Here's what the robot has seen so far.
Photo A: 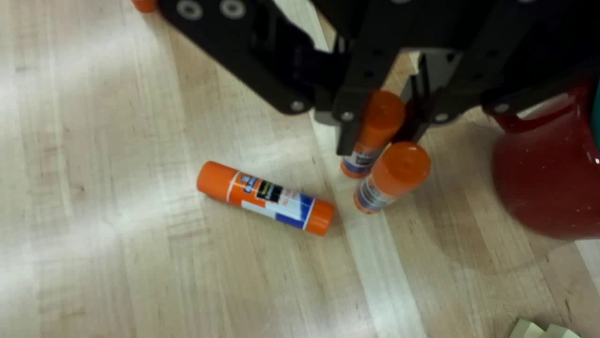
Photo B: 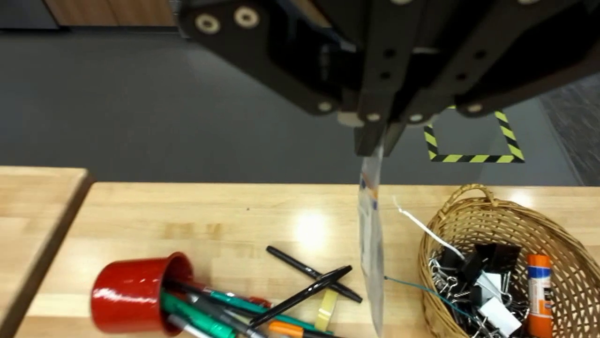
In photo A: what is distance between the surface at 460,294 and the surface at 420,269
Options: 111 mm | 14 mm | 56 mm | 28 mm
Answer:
28 mm
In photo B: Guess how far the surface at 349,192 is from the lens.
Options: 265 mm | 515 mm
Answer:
515 mm
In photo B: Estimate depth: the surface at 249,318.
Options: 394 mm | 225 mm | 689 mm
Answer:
394 mm
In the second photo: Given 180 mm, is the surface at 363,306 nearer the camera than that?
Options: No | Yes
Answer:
No
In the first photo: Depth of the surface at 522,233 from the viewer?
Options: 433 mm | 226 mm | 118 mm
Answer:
226 mm
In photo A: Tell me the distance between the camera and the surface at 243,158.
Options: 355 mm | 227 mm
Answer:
227 mm
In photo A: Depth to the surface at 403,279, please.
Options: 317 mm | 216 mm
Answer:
216 mm
